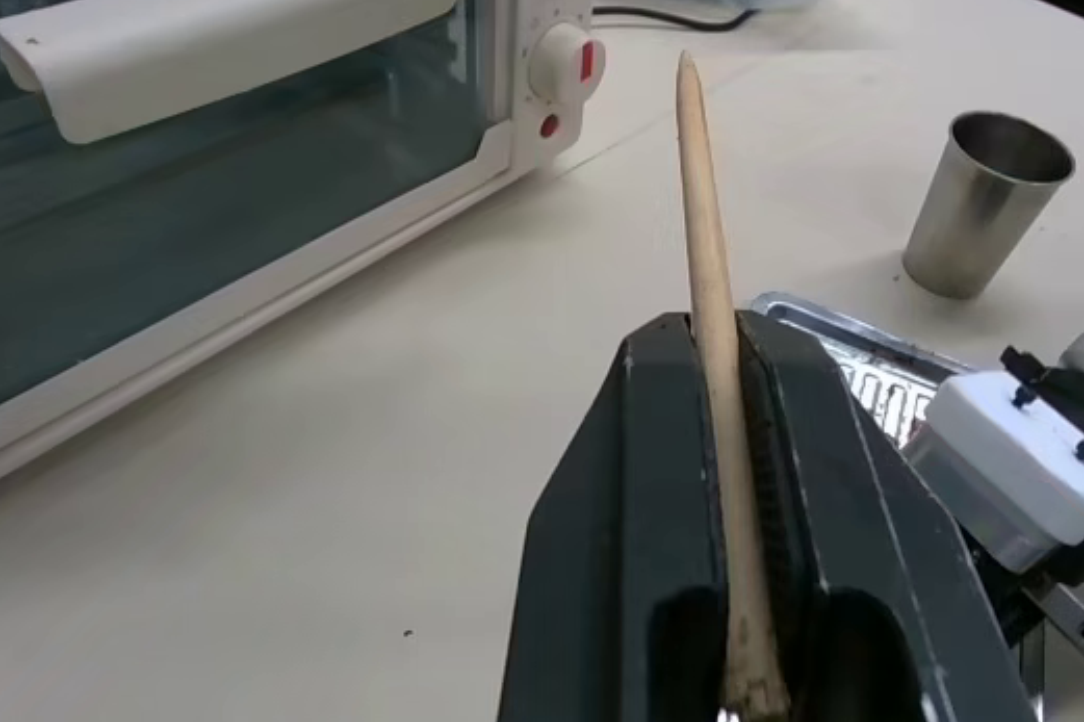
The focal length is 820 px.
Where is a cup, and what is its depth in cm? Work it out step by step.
Location: (981, 215)
Opposite edges: (912, 278), (1031, 123)
Size in pixels = sqrt((1031 - 912)**2 + (278 - 123)**2) = 195 px
Real size ~ 10.0 cm
Distance from the camera = focal length * real size / size in pixels = 820 * 10.0 / 195 = 42.1 cm
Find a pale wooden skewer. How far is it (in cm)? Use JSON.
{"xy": [756, 693], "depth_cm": 6.3}
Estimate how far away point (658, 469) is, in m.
0.066
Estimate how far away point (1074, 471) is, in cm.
22.6
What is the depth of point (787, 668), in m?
0.063
